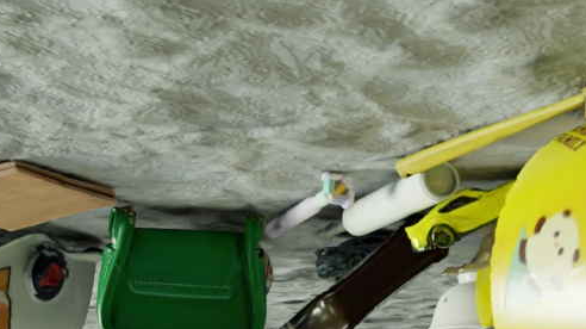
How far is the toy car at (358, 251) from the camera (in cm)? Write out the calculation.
Edges: (315, 262), (394, 234)
Real size: about 7.3 cm
Size in pixels = sqrt((394 - 315)^2 + (262 - 234)^2) = 84 px
Focal length: about 1090 px
Distance = focal length * real size / size in pixels = 1090 * 7.3 / 84 = 94.7 cm
